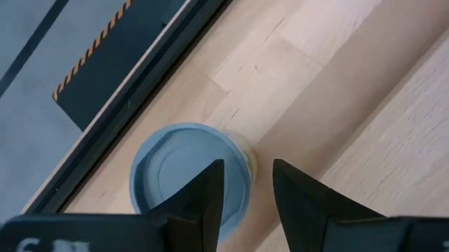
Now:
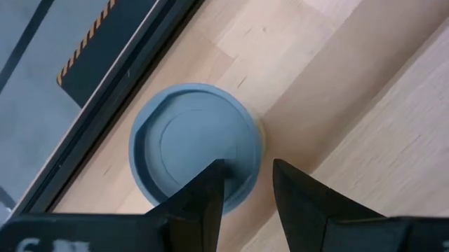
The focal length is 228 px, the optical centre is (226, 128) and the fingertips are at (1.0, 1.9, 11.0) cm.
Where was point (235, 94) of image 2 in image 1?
[228, 124]
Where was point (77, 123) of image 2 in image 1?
[77, 148]
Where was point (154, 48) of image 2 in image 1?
[155, 79]
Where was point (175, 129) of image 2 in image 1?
[172, 163]
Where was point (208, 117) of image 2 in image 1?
[203, 152]
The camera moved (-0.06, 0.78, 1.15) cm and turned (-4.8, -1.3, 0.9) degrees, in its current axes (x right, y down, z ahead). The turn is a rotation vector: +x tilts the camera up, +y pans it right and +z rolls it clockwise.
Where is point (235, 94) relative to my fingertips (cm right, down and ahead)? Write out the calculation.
Match in image 1: (228, 124)
Lens distortion: small
With the camera's turn undone = (228, 124) rotated by (4.8, 1.3, -0.9) degrees = (233, 105)
Parallax in y = 105 - 94 = 11 px
Pixels from centre = 105 - 128 = -23 px
Depth = (focal length * move down - pixels from centre * move ahead) / parallax = (228 * 0.78 - (-23) * 1.15) / 11 = (177.84 - (-26.45)) / 11 = 204.29 / 11 = 18.6 cm
Right of the camera = (x - centre x) * depth / focal length = (235 - 226) * 18.6 / 228 = 0.7 cm
Down from the camera = (y - centre y) * depth / focal length = (94 - 128) * 18.6 / 228 = -2.8 cm
Offset = (right, down, depth) - fingertips = (0.7, -2.8, 18.6) - (1.0, 1.9, 11.0) = (-0.3, -4.7, 7.6) cm
If I closed now, would that point be between the fingertips? no
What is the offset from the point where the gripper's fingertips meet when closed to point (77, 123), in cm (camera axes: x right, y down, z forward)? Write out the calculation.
Match in image 1: (77, 148)
Lens distortion: small
With the camera's turn undone = (77, 148) rotated by (4.8, 1.3, -0.9) degrees = (85, 131)
Parallax in x = 85 - 77 = 8 px, too small to triangulate
Depth ~ 20.3 cm
Right of the camera = (x - centre x) * depth / focal length = (77 - 226) * 20.3 / 228 = -13.3 cm
Down from the camera = (y - centre y) * depth / focal length = (123 - 128) * 20.3 / 228 = -0.4 cm
Offset = (right, down, depth) - fingertips = (-13.3, -0.4, 20.3) - (1.0, 1.9, 11.0) = (-14.3, -2.3, 9.3) cm
If I closed now, would that point be between the fingertips? no
